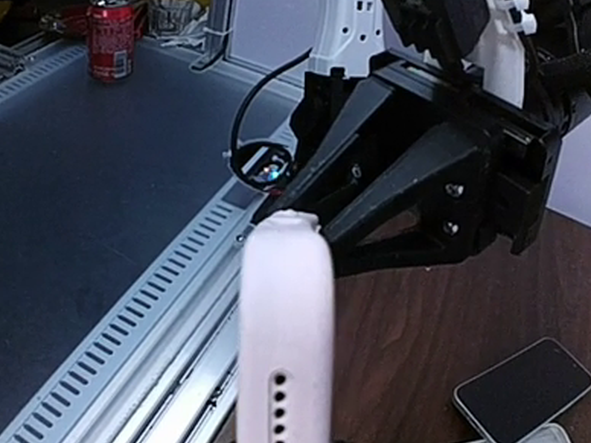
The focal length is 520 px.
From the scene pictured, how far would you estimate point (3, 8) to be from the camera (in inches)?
52.50

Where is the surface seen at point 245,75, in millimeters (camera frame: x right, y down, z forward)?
(-73, -214, 737)

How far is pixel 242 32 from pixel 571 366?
0.621m

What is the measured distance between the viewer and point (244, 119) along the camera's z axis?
25.83 inches

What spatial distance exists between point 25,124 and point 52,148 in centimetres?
6.6

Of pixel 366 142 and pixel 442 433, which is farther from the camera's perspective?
pixel 442 433

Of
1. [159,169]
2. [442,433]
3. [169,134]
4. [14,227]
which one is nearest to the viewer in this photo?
[442,433]

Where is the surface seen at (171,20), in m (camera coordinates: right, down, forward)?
(-0.205, -0.329, 0.791)

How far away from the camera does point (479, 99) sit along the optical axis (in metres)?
0.198

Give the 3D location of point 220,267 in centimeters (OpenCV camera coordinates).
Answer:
(-6.8, 4.2, 46.8)

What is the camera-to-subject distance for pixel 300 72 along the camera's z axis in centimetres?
72.7

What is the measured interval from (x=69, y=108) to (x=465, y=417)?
1.855 feet

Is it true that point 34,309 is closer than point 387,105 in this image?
No

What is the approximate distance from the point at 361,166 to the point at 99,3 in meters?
0.535

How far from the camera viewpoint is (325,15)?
1.460 feet

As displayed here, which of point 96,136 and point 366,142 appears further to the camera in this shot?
point 96,136

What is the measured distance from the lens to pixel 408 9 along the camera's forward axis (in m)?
0.168

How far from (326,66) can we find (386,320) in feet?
0.768

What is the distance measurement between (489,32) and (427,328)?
12.99 inches

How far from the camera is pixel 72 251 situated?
443mm

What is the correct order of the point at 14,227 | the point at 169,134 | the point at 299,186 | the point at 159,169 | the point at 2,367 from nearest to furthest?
the point at 299,186
the point at 2,367
the point at 14,227
the point at 159,169
the point at 169,134

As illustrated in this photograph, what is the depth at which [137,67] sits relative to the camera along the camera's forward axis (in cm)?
70.2

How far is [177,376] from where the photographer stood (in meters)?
0.379
